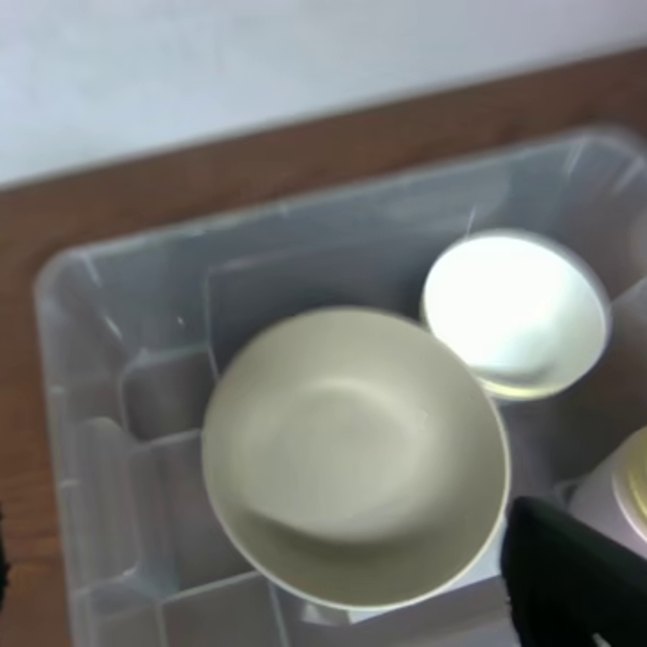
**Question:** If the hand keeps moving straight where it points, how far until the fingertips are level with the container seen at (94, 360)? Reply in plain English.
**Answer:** The container seen at (94, 360) is 25.9 cm ahead.

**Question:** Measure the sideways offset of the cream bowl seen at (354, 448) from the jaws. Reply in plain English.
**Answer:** My estimate is 7.1 cm to the right.

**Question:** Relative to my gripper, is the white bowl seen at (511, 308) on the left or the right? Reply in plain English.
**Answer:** Right, no doubt.

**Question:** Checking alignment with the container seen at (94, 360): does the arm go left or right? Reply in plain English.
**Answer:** Left for the container seen at (94, 360).

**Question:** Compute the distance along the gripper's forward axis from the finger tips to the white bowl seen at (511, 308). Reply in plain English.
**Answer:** Around 29.5 cm to go.

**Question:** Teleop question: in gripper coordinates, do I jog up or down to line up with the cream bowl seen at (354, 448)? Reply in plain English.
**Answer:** It's down in the gripper's frame.

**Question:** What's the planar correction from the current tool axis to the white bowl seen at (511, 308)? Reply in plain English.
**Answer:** Go 18.6 cm to the right and 9.4 cm down.

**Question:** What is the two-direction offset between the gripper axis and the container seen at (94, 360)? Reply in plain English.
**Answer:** In the gripper frame, pointing the fingers straight at the container seen at (94, 360) calls for a shift of 9.6 cm to the left and 11.6 cm down.

